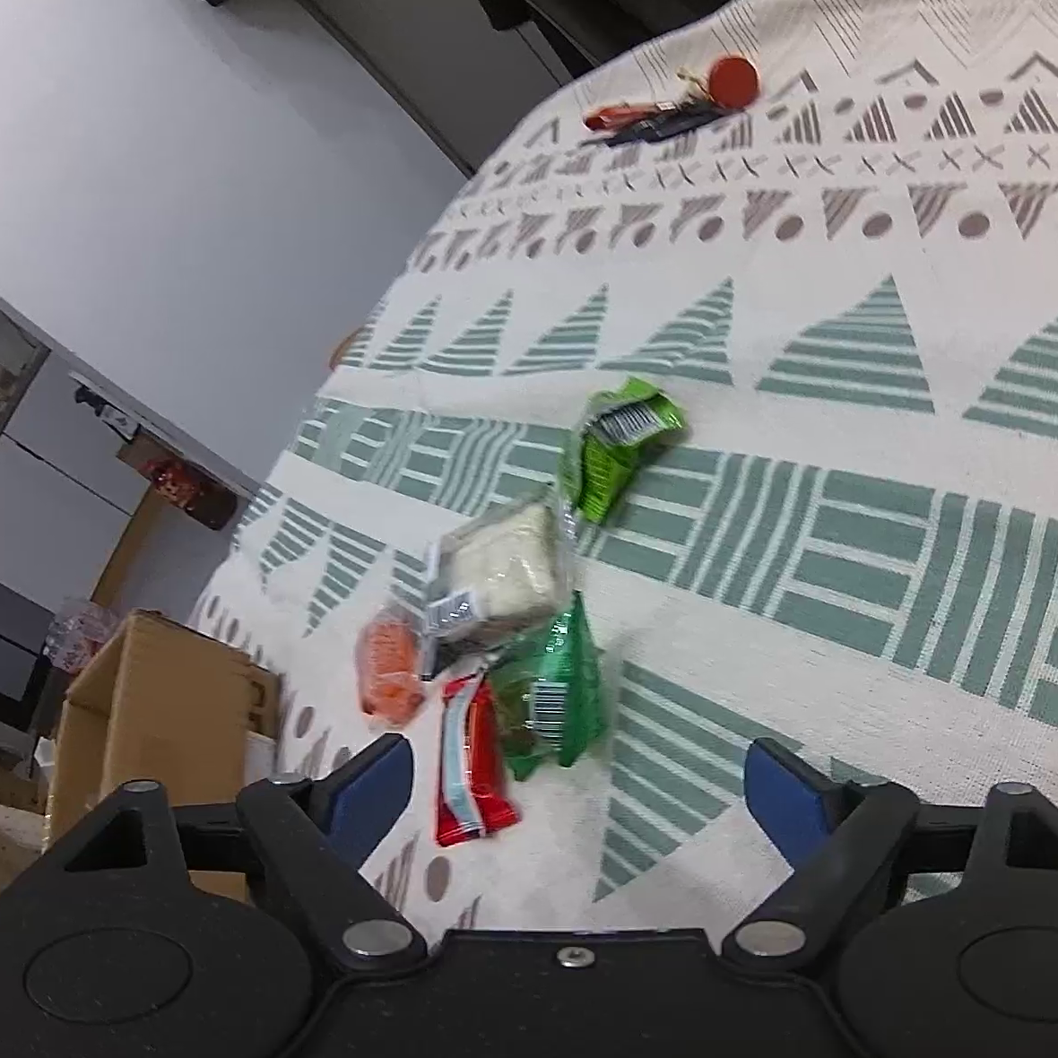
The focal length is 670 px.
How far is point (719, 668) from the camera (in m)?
0.199
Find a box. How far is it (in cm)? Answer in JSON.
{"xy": [165, 703], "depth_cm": 27.6}
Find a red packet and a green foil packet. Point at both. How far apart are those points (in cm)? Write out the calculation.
Red packet: at (474, 808), depth ≈ 21.9 cm
Green foil packet: at (544, 679), depth ≈ 19.7 cm
Difference across the image ≈ 5.5 cm
Depth difference = 21.9 − 19.7 = 2.2 cm
Straight-line distance = √(difference across the image² + depth difference²) = √(5.5² + 2.2²) = 5.9 cm
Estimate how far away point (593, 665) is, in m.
0.207
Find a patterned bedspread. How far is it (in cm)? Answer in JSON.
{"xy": [952, 306], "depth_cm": 19.9}
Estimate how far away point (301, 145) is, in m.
1.134
